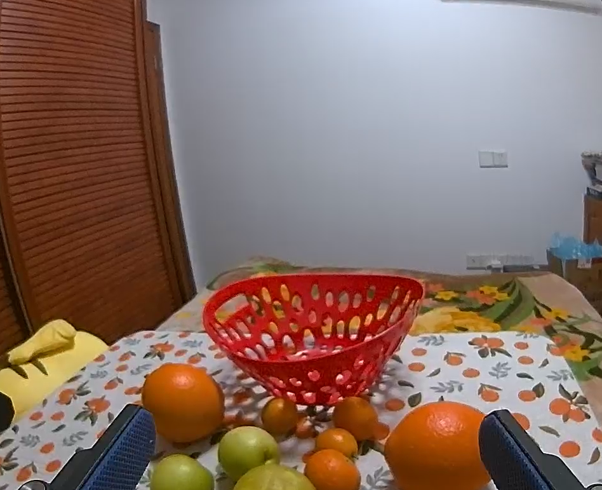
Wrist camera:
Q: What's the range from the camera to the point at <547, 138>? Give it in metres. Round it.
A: 1.87 metres
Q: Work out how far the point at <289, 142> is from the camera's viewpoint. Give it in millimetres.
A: 2323 millimetres
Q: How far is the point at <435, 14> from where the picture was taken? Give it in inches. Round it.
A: 74 inches
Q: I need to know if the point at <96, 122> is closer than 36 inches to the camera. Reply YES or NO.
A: NO
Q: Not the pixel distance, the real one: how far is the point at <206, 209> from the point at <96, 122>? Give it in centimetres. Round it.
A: 147 centimetres
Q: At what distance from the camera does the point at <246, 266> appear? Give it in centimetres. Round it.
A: 167 centimetres
